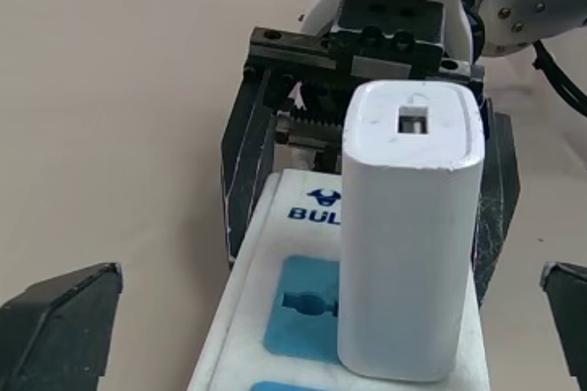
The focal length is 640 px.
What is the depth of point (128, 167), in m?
0.247
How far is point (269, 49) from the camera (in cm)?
20.4
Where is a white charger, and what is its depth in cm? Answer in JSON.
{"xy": [412, 133], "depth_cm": 10.3}
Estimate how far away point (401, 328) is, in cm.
11.1
